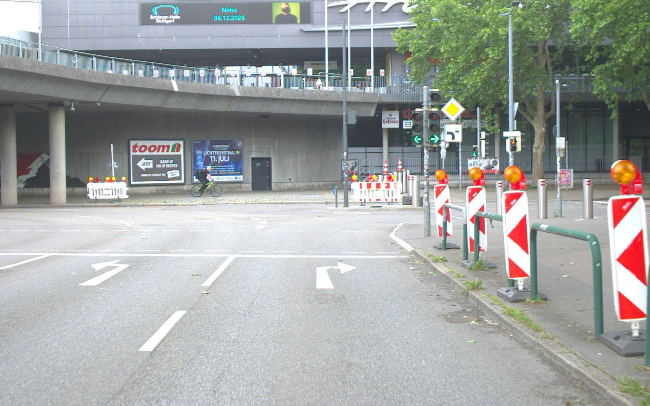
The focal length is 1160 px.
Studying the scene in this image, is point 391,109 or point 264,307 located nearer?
point 264,307

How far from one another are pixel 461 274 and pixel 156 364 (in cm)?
868

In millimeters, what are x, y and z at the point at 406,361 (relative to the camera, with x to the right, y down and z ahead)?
(702, 1361, 9757)

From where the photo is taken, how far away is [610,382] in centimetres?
826

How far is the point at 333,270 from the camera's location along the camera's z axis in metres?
19.0

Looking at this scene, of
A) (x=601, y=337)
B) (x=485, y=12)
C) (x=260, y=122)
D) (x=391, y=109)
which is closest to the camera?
(x=601, y=337)

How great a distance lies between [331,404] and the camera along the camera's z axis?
7.91 meters

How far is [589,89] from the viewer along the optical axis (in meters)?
71.8

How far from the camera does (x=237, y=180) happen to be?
72.7 metres

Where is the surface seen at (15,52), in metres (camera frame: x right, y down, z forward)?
(-13.84, -6.53, 52.22)

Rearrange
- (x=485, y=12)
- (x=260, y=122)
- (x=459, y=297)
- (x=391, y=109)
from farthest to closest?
1. (x=391, y=109)
2. (x=260, y=122)
3. (x=485, y=12)
4. (x=459, y=297)

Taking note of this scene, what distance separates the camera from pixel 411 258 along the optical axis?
860 inches

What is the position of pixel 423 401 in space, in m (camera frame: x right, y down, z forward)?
(0.70, 1.39, 8.01)

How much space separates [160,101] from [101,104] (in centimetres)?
324

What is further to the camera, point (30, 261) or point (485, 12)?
point (485, 12)

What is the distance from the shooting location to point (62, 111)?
5945 cm

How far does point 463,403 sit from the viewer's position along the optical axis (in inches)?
313

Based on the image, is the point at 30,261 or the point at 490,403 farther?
the point at 30,261

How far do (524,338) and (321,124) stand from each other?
6552 cm

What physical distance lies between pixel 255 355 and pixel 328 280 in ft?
24.2

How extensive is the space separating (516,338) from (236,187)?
61996 millimetres

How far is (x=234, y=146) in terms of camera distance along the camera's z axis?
7243 centimetres

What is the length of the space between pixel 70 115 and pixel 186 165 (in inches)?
480
